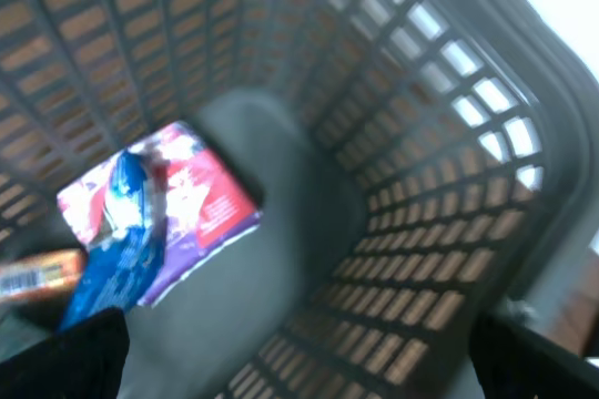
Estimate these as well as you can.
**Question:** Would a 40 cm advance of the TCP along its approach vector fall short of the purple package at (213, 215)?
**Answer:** nope

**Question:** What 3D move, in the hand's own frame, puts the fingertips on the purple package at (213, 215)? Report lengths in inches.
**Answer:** left by 3.0 in, down by 3.3 in, forward by 8.5 in

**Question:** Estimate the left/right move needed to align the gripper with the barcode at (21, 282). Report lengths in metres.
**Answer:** left by 0.216 m

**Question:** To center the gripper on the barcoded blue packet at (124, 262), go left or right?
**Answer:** left

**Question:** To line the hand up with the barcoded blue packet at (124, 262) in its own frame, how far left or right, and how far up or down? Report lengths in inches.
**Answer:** left by 5.1 in, down by 3.6 in

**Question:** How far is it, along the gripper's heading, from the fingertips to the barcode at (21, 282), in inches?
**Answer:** 6.0 in

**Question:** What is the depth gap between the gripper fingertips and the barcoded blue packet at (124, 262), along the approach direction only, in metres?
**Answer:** 0.154 m

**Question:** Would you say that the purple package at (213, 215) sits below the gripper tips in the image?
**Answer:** nope

